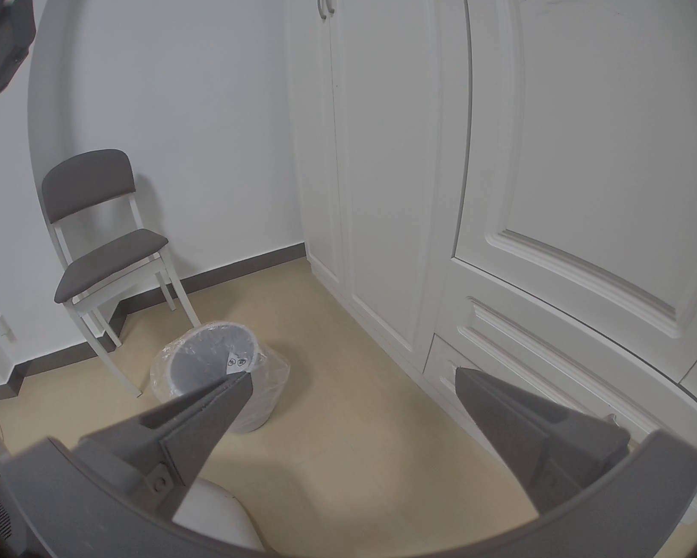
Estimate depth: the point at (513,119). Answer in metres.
0.190 m
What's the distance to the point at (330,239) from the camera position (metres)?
0.789 m
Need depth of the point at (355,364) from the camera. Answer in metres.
0.705 m
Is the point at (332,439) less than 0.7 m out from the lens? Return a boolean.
true
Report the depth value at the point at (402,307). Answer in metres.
0.540 m
